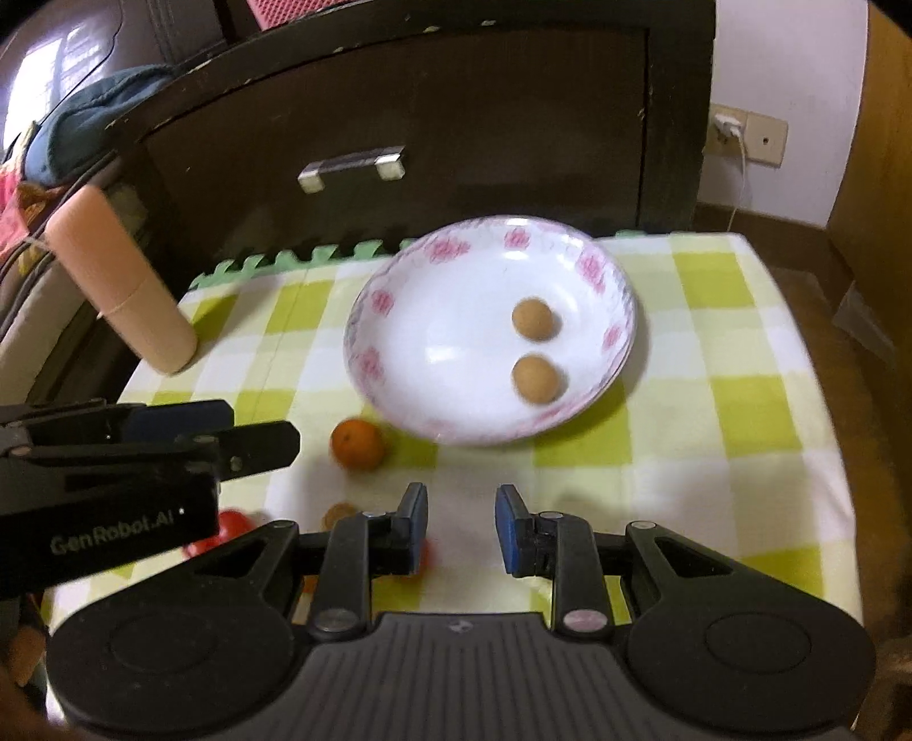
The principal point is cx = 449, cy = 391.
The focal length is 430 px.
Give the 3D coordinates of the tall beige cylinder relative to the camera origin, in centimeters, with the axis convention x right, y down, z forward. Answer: [-25.7, -7.0, 28.7]
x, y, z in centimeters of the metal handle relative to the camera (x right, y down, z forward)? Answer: [-5.4, -17.9, 28.7]
